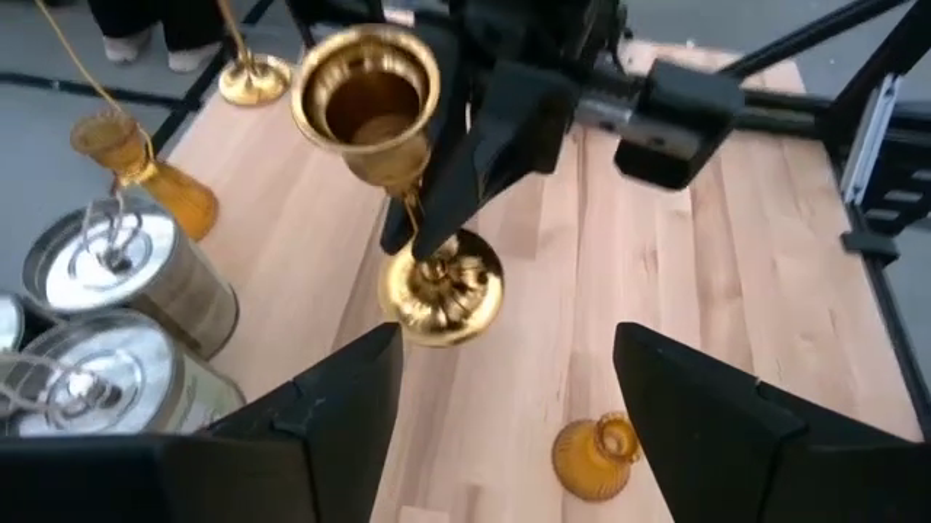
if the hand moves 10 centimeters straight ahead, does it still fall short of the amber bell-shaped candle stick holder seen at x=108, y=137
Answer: yes
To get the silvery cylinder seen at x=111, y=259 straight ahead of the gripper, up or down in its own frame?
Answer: down
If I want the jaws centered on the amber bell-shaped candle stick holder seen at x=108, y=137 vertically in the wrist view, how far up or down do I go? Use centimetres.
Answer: 3.1 up
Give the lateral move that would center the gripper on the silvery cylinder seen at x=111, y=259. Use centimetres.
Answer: 20.0 left
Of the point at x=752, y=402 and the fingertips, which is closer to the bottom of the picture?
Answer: the point at x=752, y=402
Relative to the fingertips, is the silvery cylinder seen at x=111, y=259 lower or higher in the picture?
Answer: higher
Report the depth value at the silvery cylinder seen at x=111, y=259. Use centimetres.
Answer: 24.7
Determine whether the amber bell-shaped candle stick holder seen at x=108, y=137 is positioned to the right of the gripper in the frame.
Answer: no
